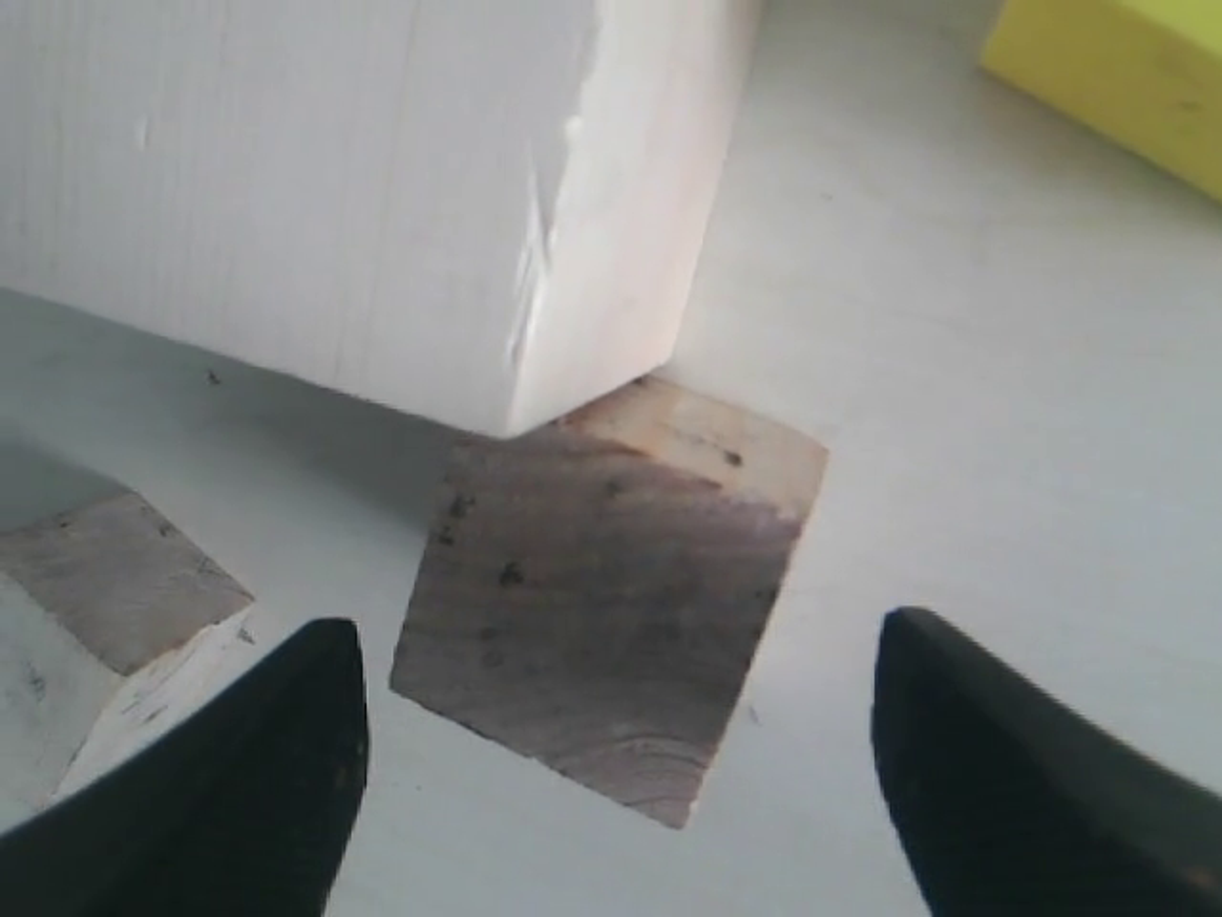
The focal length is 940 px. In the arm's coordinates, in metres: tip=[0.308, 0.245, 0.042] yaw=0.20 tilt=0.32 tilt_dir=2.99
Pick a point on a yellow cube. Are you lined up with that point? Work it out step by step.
Yellow cube: pixel (1131, 67)
Where the gripper would land: (634, 657)
Gap right in the image ≈ 0.053 m
Gap up in the image ≈ 0.076 m
Image right, in the arm's axes = (cos(yaw), sin(yaw)) = (cos(0.20), sin(0.20)) = (0.980, 0.199)
Image up, in the arm's axes = (-sin(yaw), cos(yaw)) = (-0.199, 0.980)
Move = gap right × image right + gap up × image up = 0.053 × (0.980, 0.199) + 0.076 × (-0.199, 0.980) = (0.037, 0.085) m
Target = tip + move = (0.308, 0.245) + (0.037, 0.085) = (0.345, 0.330) m
Length of the move = √(0.037² + 0.085²) = 0.093 m
Lined up (within 0.02 m)? 0.093 ≥ 0.02, so no
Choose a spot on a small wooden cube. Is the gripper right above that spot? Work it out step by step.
Small wooden cube: pixel (608, 553)
Where the gripper would land: (634, 657)
Gap right in the image ≈ -0.004 m
Gap up in the image ≈ 0.014 m
Image right, in the arm's axes = (cos(yaw), sin(yaw)) = (cos(0.20), sin(0.20)) = (0.980, 0.199)
Image up, in the arm's axes = (-sin(yaw), cos(yaw)) = (-0.199, 0.980)
Move = gap right × image right + gap up × image up = -0.004 × (0.980, 0.199) + 0.014 × (-0.199, 0.980) = (-0.007, 0.013) m
Target = tip + move = (0.308, 0.245) + (-0.007, 0.013) = (0.301, 0.258) m
Length of the move = √((-0.007)² + 0.013²) = 0.015 m
Lined up (within 0.02 m)? 0.015 < 0.02, so yes
